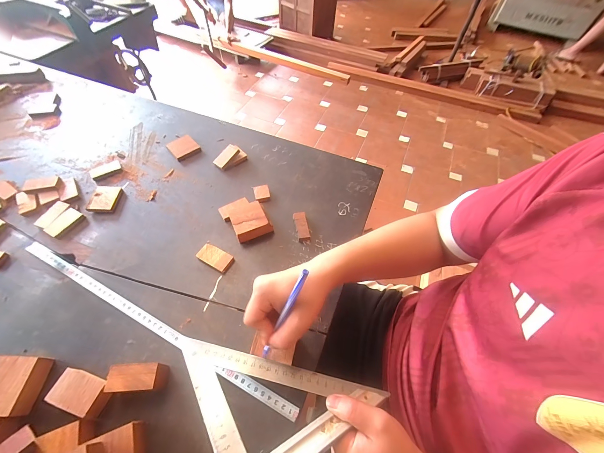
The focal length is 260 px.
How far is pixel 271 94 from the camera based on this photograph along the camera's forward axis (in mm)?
2285

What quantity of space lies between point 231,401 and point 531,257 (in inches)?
14.38

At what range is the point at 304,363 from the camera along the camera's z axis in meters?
0.357

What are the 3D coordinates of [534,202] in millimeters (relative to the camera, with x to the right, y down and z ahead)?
(218, -22, 246)

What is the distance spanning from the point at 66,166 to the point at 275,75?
7.740 ft

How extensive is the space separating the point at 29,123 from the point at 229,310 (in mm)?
672

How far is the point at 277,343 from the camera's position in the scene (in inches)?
11.64

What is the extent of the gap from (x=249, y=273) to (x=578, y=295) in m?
0.371

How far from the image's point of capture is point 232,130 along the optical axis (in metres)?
0.612

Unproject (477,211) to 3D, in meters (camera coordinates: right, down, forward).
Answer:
(0.224, -0.019, 0.335)

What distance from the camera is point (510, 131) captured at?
2.027 metres

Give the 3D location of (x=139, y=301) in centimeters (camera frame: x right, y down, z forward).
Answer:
(-24.3, 11.3, 39.3)

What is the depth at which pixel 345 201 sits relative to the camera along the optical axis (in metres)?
0.511

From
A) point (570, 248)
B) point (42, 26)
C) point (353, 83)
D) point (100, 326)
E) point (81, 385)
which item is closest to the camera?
point (570, 248)

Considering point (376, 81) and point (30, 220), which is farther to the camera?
point (376, 81)

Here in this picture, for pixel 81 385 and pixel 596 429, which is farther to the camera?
pixel 81 385

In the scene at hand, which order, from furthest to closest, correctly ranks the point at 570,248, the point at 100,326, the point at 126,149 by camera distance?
the point at 126,149 → the point at 100,326 → the point at 570,248

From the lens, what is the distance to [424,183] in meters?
1.717

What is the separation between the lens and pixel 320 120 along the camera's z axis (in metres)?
2.075

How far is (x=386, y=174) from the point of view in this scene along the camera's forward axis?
1752 mm

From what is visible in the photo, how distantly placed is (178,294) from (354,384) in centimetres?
27.9

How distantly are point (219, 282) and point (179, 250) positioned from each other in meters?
0.093

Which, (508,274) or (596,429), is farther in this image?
(508,274)
